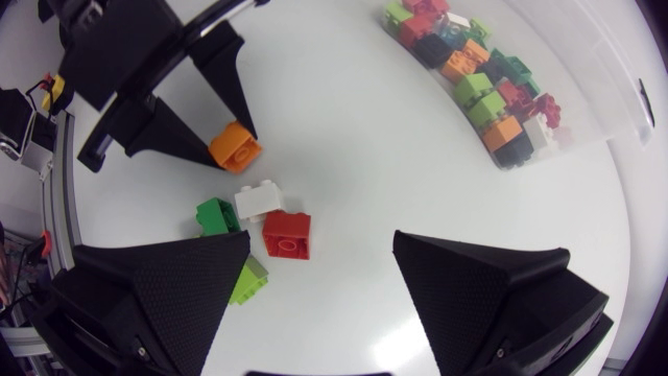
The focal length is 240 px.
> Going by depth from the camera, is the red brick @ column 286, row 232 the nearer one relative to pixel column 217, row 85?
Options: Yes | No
No
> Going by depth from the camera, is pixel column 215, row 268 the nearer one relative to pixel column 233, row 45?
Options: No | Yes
Yes
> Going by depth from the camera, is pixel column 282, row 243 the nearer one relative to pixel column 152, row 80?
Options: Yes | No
No
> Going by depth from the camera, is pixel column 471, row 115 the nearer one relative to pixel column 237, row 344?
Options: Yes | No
No
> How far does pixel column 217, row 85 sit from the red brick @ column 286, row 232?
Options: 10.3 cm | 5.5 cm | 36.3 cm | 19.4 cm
10.3 cm
